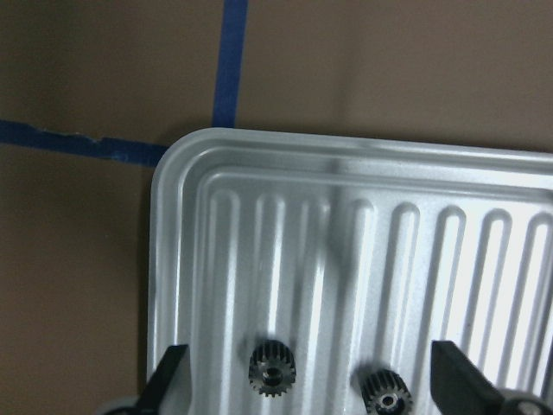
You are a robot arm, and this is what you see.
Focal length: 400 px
hand lined up w/ the small dark toothed bearing gear located at [271, 360] to within 4.3 cm?
yes
